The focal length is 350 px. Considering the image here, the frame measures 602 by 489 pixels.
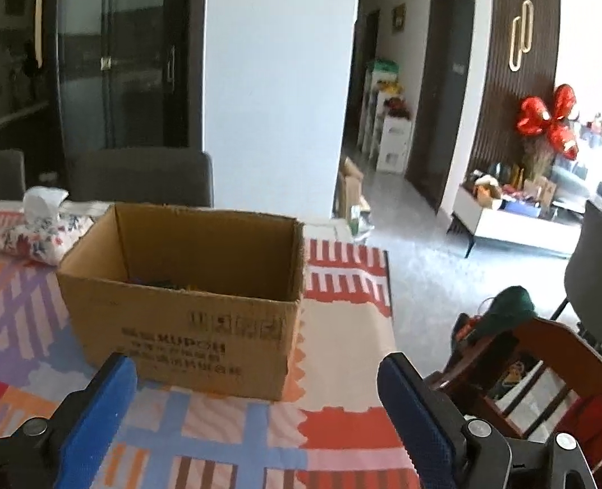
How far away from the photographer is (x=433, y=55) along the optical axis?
2834 millimetres

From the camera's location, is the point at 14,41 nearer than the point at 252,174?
No

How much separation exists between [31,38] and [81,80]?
6.493 feet

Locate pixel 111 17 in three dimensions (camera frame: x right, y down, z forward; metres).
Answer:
(-0.826, -1.068, 1.161)

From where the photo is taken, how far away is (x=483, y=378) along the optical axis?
49.8cm

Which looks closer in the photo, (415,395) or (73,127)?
(415,395)

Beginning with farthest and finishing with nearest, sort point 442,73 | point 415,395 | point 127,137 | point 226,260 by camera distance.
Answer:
point 442,73, point 127,137, point 226,260, point 415,395

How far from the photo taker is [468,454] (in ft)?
0.213

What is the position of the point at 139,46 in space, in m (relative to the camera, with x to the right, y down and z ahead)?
(-0.694, -0.910, 1.256)

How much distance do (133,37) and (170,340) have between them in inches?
60.07

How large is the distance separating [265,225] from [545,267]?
8.970 ft

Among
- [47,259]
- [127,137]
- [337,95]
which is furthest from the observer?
[127,137]

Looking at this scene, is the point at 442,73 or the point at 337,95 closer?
the point at 337,95

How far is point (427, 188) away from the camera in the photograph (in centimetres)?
316.0

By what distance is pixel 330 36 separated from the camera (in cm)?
121.4

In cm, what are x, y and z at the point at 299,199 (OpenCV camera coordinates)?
(-0.6, -20.6, 157.7)

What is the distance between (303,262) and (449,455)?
258mm

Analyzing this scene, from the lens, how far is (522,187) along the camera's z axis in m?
2.184

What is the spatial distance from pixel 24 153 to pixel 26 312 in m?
2.333

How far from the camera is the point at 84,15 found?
1.128 m

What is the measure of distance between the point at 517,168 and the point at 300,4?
1.936 m

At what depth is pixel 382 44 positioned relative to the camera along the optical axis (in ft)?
13.586

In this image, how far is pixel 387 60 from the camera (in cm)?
395.0
